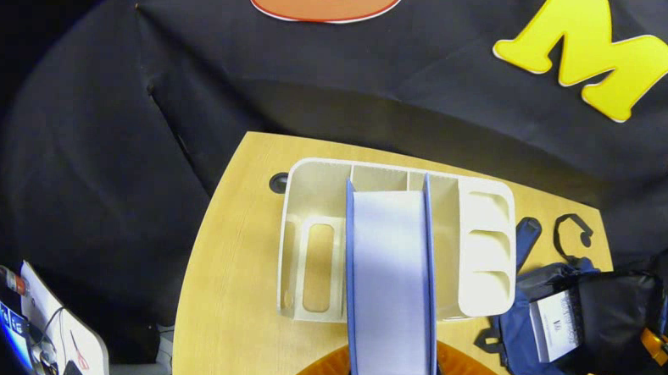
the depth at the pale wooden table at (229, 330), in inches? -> I'd say 14.6 in.
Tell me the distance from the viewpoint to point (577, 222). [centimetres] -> Somewhere near 52.3 cm.
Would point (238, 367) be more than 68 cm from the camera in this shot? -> no
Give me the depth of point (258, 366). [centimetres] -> It's about 33.7 cm away.
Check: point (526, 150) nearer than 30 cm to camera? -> no
